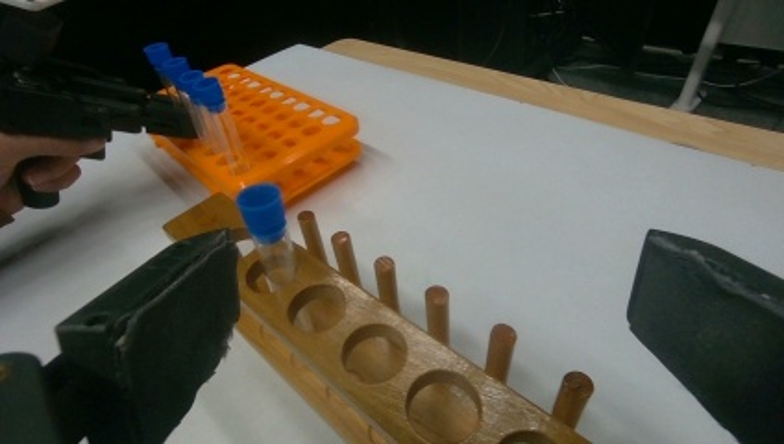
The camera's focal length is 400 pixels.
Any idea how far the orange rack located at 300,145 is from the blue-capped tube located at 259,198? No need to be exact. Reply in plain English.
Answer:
I get 18 centimeters.
